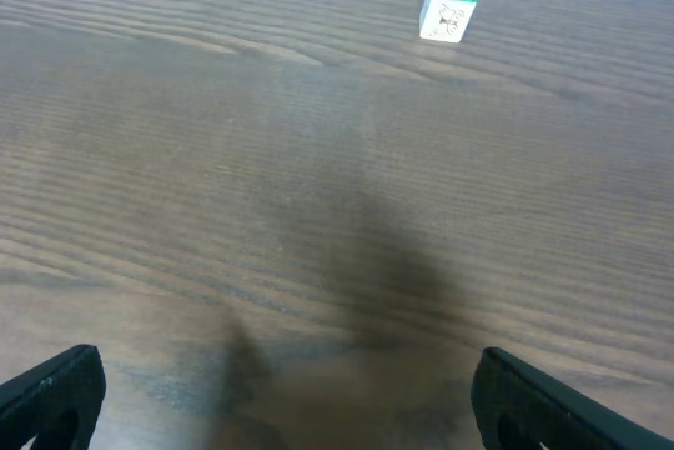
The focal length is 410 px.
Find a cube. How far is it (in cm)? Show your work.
Position in the image: (436, 24)
Endpoints: (420, 21), (468, 21)
Size in the image = 468 - 420 = 48 px
True size ≈ 3.3 cm
Depth = focal length · true size / size in the image = 410 · 3.3 / 48 = 28.2 cm
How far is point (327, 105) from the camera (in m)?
0.261
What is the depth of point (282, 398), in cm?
17.3
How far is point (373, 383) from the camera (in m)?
0.176
